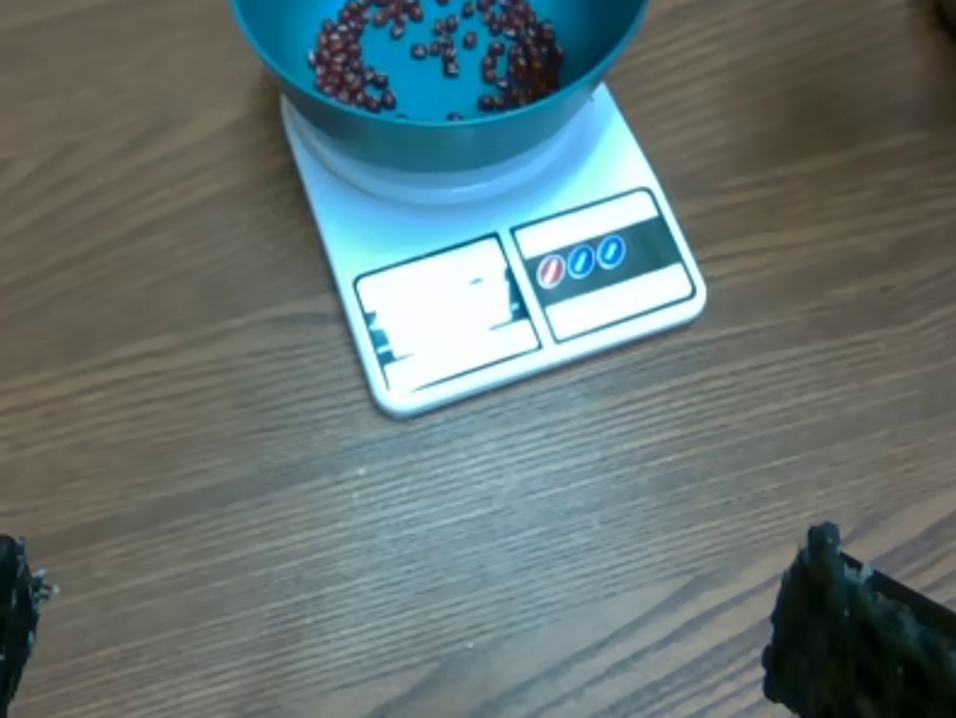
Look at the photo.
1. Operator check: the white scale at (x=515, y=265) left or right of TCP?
right
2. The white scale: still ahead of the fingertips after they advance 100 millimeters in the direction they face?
yep
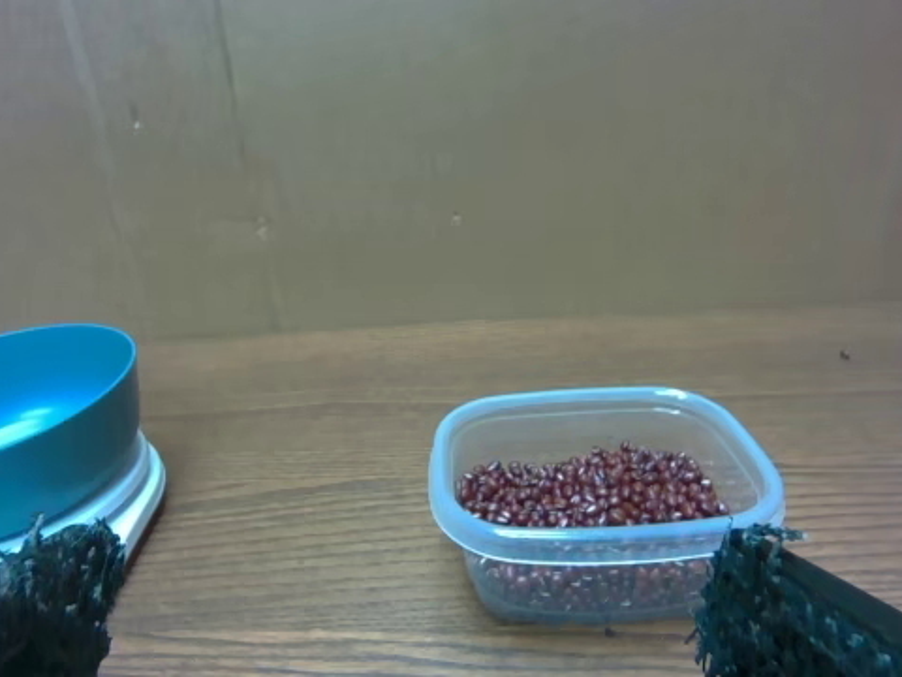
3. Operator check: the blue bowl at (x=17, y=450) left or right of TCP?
left
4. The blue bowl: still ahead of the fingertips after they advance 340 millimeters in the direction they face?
nope
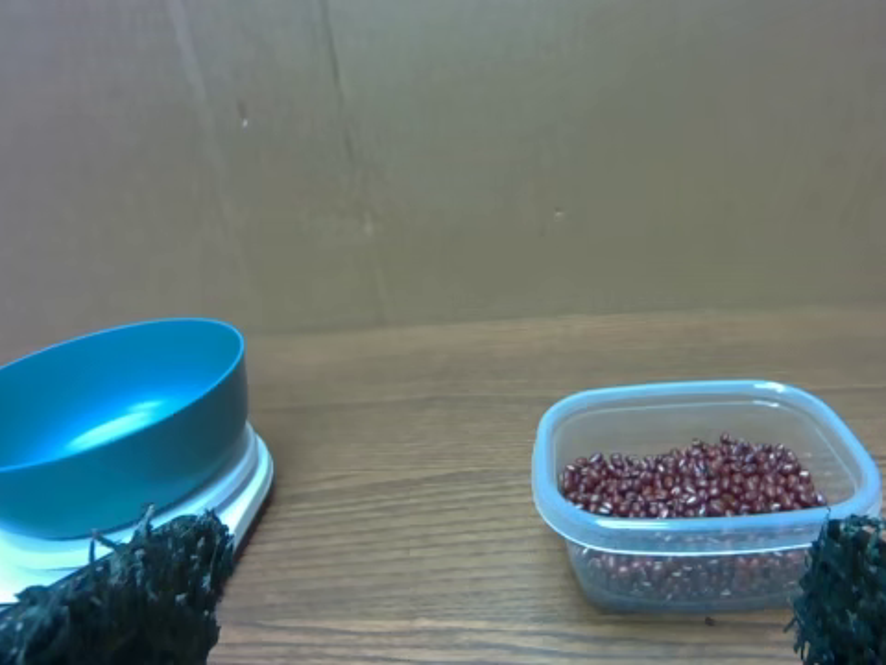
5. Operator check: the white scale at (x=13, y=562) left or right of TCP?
left
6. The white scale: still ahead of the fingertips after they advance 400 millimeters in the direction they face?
nope
